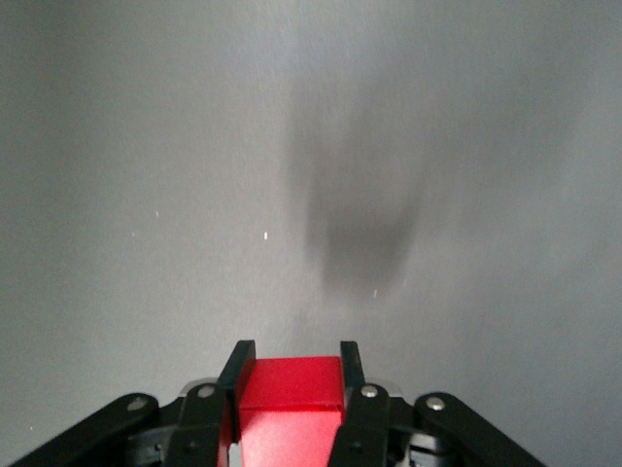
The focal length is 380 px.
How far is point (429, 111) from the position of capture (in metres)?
0.182

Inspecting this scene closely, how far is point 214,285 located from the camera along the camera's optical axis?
0.706 ft

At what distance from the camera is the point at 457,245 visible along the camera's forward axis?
197mm

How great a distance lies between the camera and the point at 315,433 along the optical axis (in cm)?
11.9

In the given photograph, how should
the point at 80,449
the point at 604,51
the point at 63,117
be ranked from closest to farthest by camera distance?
the point at 80,449 → the point at 604,51 → the point at 63,117

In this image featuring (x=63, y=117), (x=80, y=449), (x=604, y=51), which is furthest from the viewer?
(x=63, y=117)

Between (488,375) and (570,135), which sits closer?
(570,135)

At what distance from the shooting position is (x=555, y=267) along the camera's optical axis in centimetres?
19.5

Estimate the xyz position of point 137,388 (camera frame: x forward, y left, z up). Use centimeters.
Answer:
(23.8, 11.2, -9.8)

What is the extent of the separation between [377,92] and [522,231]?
102 millimetres

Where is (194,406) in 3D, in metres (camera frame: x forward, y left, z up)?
(0.108, 0.034, -0.049)

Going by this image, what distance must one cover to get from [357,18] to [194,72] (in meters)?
0.083

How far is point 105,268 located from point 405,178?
0.583 feet

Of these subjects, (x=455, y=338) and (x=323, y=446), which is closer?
(x=323, y=446)

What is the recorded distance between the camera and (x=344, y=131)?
0.188 metres

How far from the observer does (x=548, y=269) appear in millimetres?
196

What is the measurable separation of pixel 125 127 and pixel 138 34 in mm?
46

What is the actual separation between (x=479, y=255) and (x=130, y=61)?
0.205 metres

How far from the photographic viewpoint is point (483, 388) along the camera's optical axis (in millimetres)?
216

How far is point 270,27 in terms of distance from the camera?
179 mm

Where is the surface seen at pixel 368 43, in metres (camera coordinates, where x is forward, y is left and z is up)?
(0.177, -0.026, 0.091)

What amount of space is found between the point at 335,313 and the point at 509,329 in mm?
96

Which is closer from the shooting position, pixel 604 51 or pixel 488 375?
pixel 604 51
